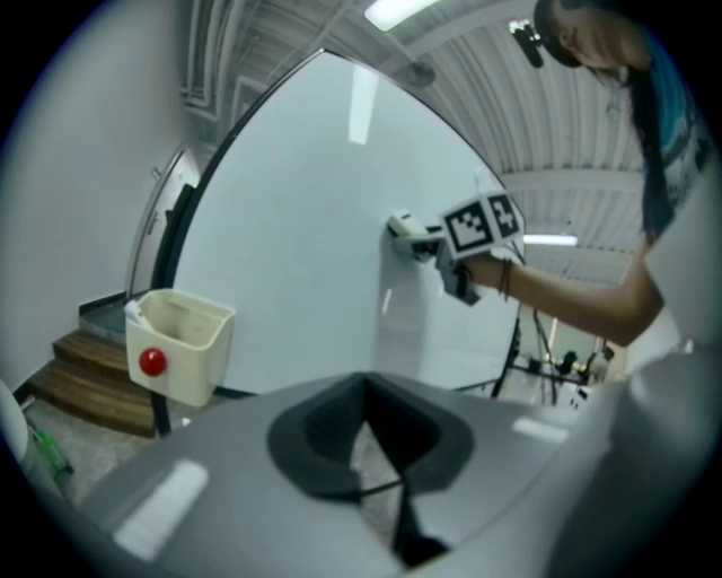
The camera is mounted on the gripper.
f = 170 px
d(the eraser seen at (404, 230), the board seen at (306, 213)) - 18 centimetres
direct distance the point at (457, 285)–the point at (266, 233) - 32 centimetres
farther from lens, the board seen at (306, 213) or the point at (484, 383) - the point at (484, 383)
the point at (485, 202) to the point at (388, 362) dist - 34 centimetres
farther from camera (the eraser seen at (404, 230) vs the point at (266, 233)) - the eraser seen at (404, 230)
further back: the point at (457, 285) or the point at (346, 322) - the point at (346, 322)
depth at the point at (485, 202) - 16 centimetres
